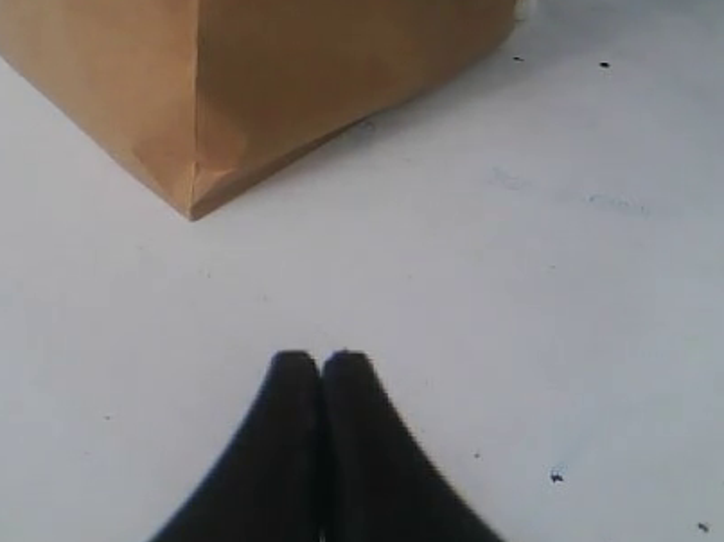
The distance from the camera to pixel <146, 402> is 10.3 inches.
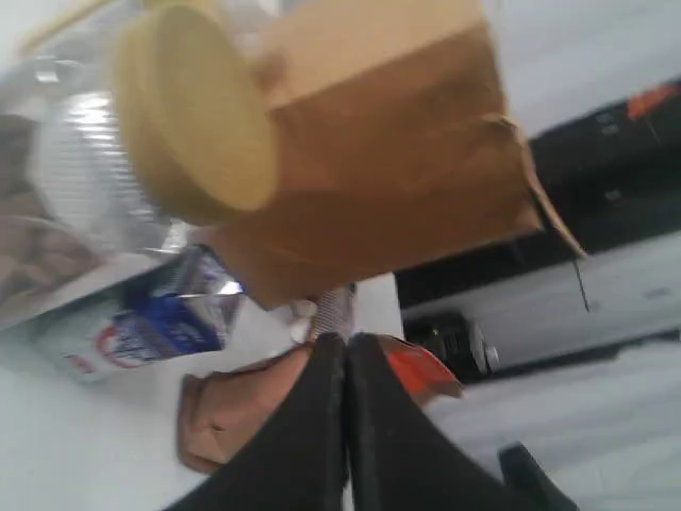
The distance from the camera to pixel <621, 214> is 81.6 inches.
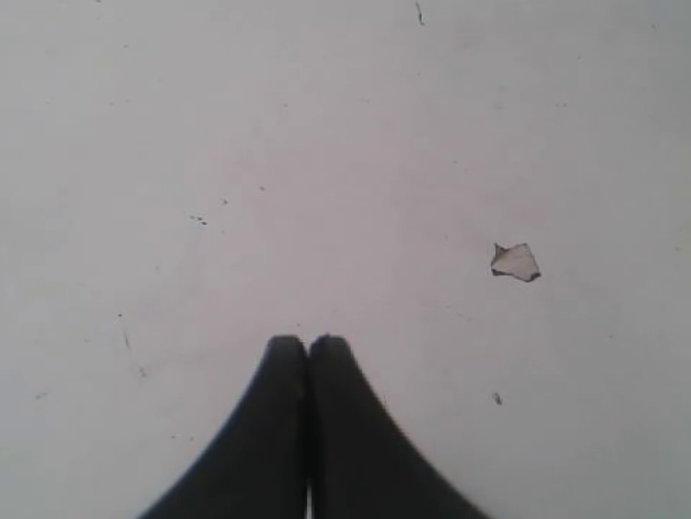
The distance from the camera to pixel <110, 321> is 10.1 inches.
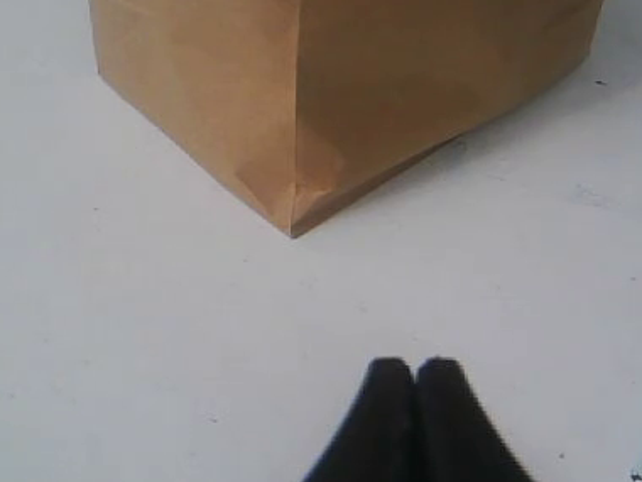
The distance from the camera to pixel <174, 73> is 12.4 inches.
